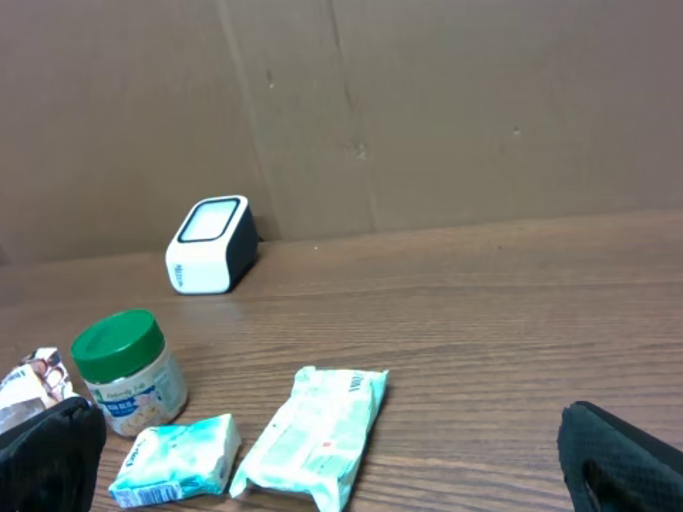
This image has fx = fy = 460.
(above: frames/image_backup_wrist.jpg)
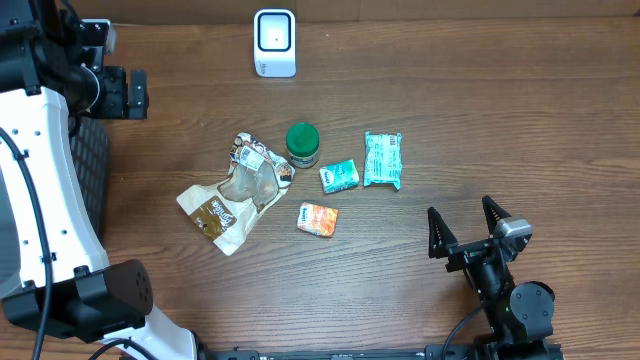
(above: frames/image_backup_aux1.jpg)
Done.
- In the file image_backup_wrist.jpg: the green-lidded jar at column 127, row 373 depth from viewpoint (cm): 34.8
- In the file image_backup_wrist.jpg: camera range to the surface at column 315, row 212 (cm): 67.0
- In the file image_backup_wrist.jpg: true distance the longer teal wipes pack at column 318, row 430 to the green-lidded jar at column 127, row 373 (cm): 15.3
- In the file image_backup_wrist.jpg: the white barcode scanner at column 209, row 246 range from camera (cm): 56.6
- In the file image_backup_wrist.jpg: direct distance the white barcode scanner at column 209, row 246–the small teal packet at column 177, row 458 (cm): 30.4
